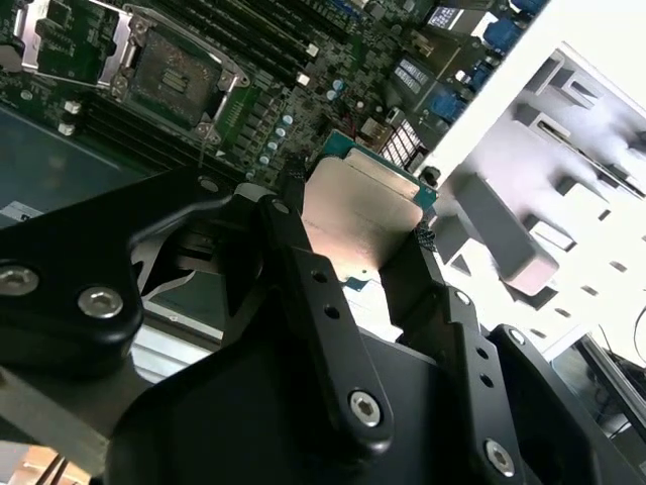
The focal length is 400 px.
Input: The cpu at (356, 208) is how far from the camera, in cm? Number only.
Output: 14.4
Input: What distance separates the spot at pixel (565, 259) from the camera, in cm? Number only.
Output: 43.5
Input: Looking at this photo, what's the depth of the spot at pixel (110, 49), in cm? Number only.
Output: 30.0
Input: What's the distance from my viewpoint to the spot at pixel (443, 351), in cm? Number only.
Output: 9.6
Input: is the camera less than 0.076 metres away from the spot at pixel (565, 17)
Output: Nope
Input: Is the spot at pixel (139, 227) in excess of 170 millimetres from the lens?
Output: Nope
